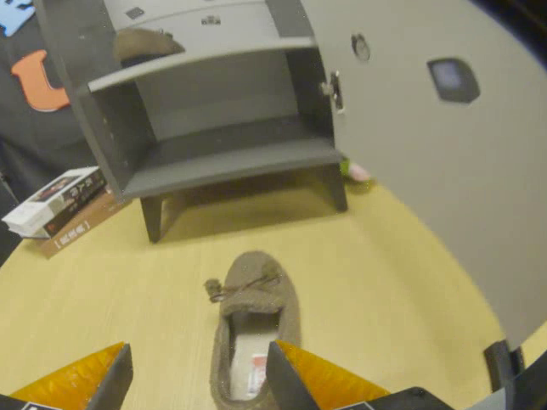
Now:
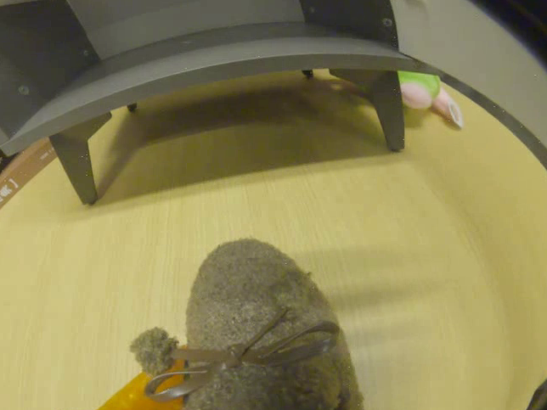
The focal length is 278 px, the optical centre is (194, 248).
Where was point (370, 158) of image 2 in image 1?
[326, 216]
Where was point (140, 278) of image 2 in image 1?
[190, 279]
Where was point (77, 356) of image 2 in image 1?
[149, 318]
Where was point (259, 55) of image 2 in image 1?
[260, 161]
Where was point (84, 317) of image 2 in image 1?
[154, 299]
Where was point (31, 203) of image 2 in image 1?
[103, 239]
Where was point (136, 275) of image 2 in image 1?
[188, 278]
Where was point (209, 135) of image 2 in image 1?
[230, 204]
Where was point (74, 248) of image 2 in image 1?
[144, 266]
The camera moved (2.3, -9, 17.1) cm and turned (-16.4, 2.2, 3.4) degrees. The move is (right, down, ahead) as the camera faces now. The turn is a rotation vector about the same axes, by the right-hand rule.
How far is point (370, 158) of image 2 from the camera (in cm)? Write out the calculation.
In image 1: (326, 216)
Lens distortion: too large to triangulate
Estimated depth ≈ 23.5 cm
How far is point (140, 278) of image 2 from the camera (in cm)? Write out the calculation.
In image 1: (190, 279)
Lens distortion: small
Without the rotation = (190, 279) rotated by (16.4, -2.2, -3.4) degrees = (179, 199)
Disparity in y = 199 - 278 = -79 px
Pixels from centre = 199 - 248 = -49 px
Depth = (focal length * move down - pixels from centre * move ahead) / disparity = (278 * (-9) - (-49) * 17.1) / (-79) = (-2502 - (-837.9)) / (-79) = -1664.1 / (-79) = 21.1 cm
